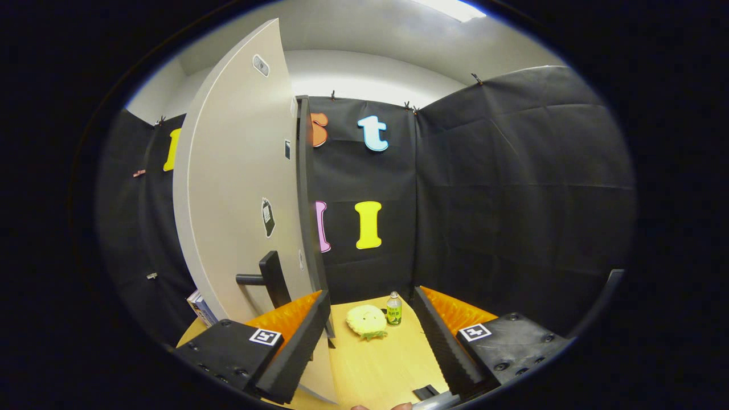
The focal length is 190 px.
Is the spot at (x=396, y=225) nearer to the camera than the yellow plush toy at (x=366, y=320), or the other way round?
Going with the yellow plush toy at (x=366, y=320).

